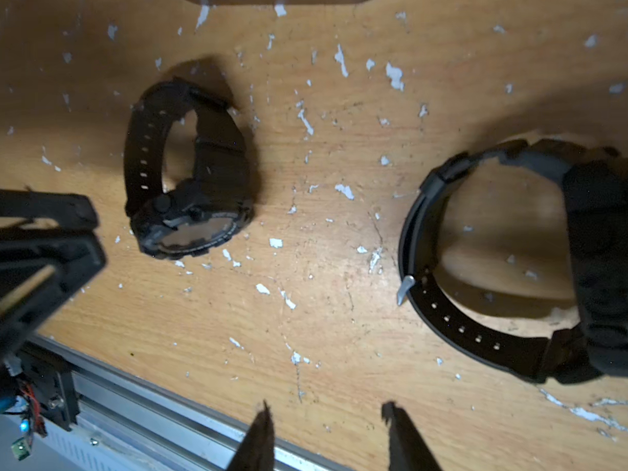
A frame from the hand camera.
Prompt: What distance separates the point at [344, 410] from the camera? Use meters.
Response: 0.188 m

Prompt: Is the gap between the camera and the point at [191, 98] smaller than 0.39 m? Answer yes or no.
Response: yes

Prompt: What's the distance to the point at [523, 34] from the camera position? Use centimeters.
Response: 11.4 cm

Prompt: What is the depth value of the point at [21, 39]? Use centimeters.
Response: 25.0 cm

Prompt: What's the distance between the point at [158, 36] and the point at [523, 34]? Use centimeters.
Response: 17.8 cm

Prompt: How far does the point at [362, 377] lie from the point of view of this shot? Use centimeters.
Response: 17.7 cm

